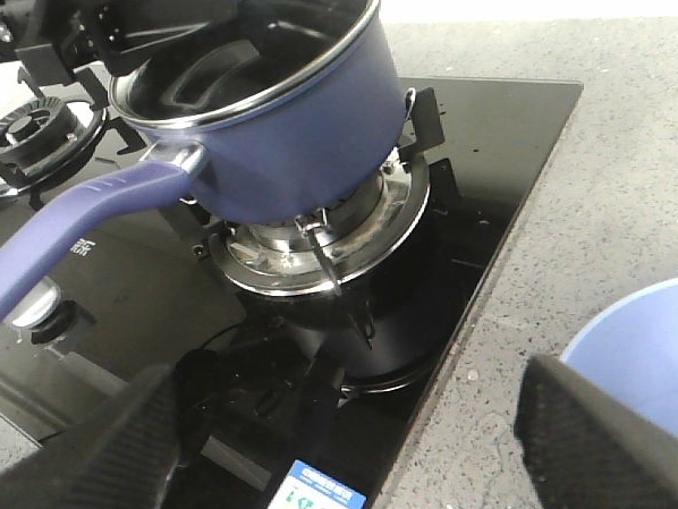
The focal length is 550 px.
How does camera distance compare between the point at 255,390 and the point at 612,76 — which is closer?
the point at 255,390

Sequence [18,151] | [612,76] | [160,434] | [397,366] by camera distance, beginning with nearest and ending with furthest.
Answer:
[160,434] → [397,366] → [612,76] → [18,151]

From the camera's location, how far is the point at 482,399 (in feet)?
0.965

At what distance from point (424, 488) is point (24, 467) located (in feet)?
0.756

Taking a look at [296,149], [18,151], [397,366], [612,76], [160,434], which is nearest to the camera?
[160,434]

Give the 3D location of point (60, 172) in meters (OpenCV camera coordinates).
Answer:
(-0.310, -0.091, 0.631)

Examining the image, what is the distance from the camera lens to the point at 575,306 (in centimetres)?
31.1

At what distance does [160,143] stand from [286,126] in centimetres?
7.5

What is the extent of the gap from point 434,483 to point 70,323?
1.029 feet

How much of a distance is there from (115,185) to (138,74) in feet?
0.321

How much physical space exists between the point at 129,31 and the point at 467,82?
295mm

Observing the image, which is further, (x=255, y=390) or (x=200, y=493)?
(x=255, y=390)

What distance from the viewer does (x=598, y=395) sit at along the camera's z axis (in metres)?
0.095

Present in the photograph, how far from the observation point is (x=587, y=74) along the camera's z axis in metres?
0.440

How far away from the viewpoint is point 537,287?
32.7 cm

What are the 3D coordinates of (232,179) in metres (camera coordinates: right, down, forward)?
(-0.059, -0.041, 0.309)

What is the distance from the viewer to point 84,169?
62.0 cm

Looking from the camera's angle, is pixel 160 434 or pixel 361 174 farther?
pixel 361 174

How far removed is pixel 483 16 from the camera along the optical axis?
0.548 metres

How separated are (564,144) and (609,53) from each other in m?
0.112

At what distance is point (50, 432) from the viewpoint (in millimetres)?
377

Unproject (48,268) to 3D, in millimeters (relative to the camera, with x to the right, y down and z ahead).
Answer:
(-126, 6, 246)

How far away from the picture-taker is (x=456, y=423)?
0.291 metres
